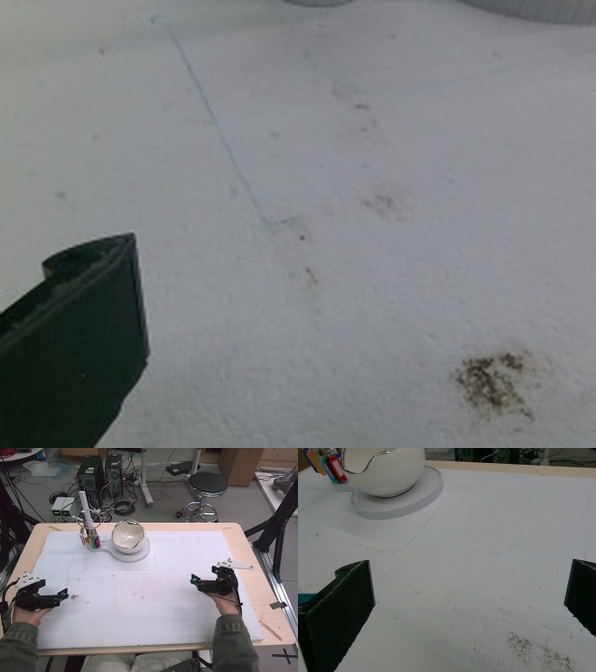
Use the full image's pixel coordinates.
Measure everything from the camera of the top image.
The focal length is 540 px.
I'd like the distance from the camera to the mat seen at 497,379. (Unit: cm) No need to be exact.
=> Close to 15cm.
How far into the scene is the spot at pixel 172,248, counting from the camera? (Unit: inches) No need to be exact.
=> Looks like 7in.
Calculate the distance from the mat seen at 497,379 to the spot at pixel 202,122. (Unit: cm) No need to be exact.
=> They're about 15cm apart.
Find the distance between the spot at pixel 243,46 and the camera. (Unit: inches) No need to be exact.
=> 10in or so.
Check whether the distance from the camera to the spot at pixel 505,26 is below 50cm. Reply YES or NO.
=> YES
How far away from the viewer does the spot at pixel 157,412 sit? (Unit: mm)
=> It's 147mm away.
